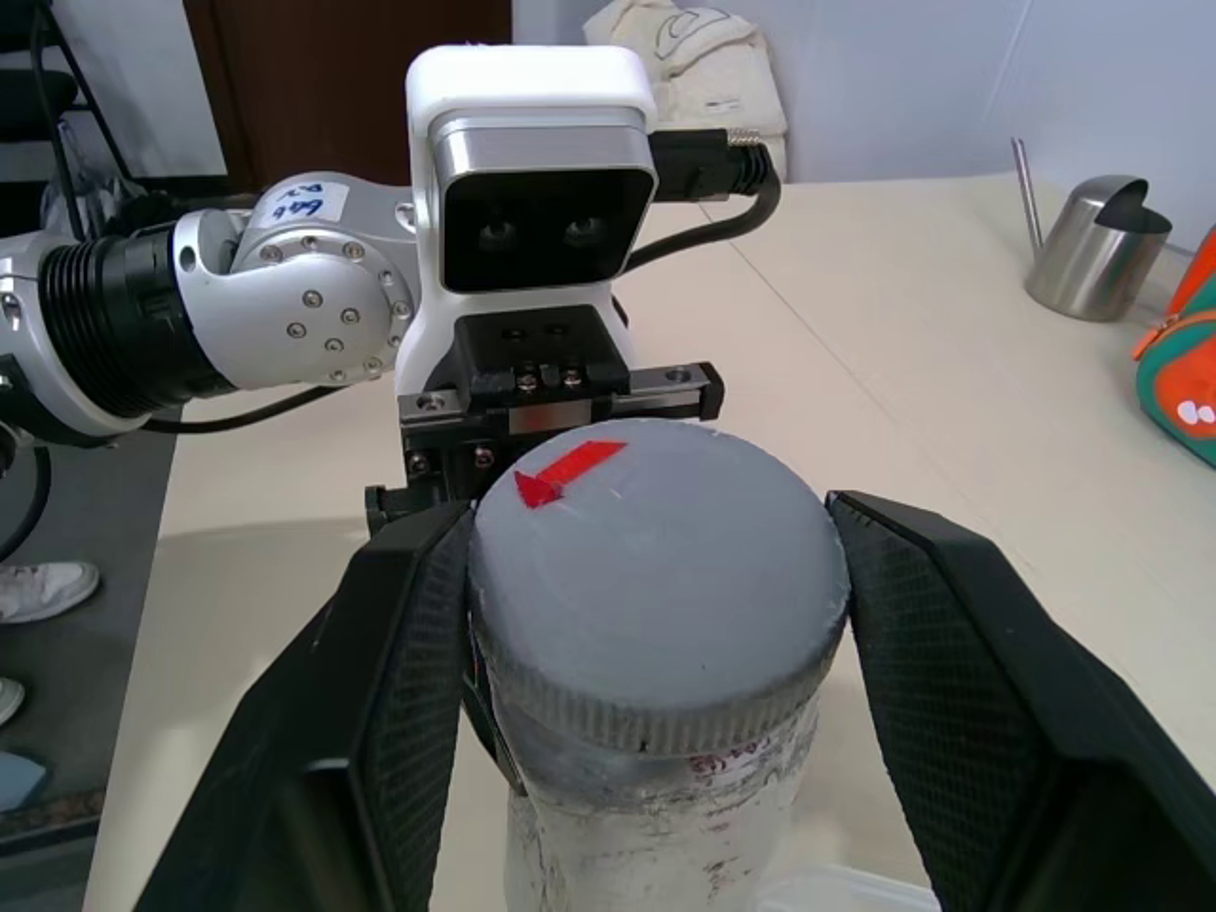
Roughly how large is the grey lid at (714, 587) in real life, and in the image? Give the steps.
True span: about 4.6 cm
Edges: (474, 587), (848, 587)
Span in pixels = 848 - 474 = 374 px
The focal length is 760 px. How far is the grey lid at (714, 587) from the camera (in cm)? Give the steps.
Distance = focal length * true span / span in pixels = 760 * 4.6 / 374 = 9.3 cm
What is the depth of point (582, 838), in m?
0.10
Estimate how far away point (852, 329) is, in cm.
53.5
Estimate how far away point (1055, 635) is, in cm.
6.5
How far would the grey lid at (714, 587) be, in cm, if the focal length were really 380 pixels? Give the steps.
Distance = focal length * true span / span in pixels = 380 * 4.6 / 374 = 4.7 cm
